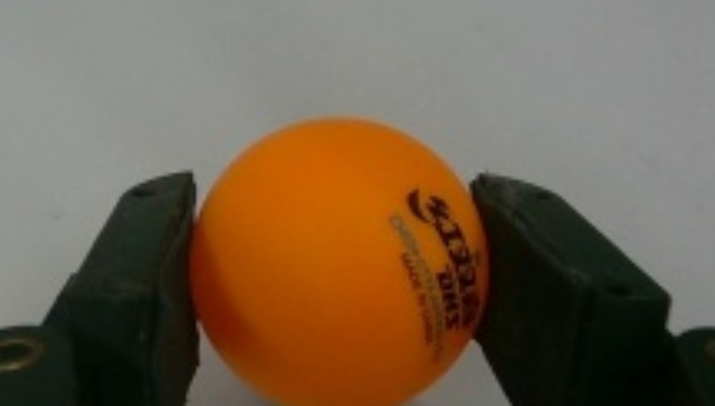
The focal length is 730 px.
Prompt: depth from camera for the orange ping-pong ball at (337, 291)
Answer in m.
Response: 0.07 m

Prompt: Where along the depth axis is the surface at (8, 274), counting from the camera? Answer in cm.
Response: 13 cm

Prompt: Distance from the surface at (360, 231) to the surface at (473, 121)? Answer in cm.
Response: 10 cm

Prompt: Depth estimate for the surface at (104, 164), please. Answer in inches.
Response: 6 in

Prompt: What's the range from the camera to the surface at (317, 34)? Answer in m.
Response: 0.17 m

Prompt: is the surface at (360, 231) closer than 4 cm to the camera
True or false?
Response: false

